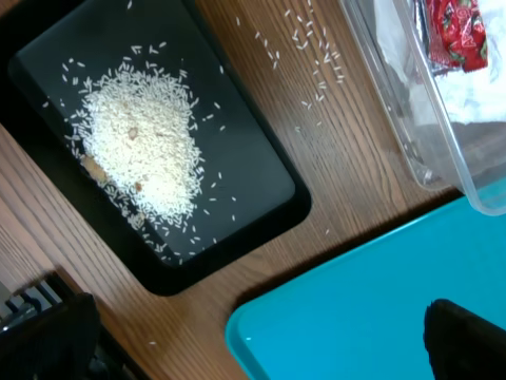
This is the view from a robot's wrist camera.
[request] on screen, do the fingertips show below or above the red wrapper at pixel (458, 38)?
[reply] The fingertips appear below the red wrapper at pixel (458, 38) in the frame.
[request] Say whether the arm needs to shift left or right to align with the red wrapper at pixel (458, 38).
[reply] Easy: right.
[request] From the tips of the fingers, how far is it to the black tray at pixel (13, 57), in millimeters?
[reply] My estimate: 335 millimeters.
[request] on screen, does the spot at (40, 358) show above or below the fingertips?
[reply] The spot at (40, 358) appears below the fingertips in the frame.
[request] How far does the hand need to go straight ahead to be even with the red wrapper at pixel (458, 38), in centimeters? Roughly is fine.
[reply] Still 23 centimeters.
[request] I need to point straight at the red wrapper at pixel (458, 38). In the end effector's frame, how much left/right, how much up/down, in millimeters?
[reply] Move 156 millimeters right and 62 millimeters up.
